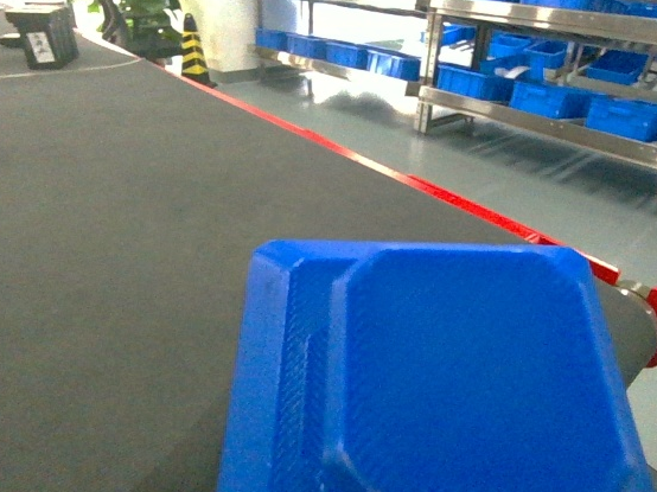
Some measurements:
<question>Can you tell if the spot at pixel [110, 291] is more than 59 cm away from the camera? Reply YES or NO.</question>
<answer>NO</answer>
<question>the camera and the spot at pixel [640, 359] more than 110 cm apart? Reply YES or NO.</question>
<answer>NO</answer>
<question>Please report the distance between the lens and the spot at pixel [236, 180]. Measure in centimeters.</question>
<answer>about 68.5 cm</answer>
<question>The spot at pixel [640, 359] to the spot at pixel [208, 204], how far, in centimeters?</question>
<answer>about 50.7 cm</answer>
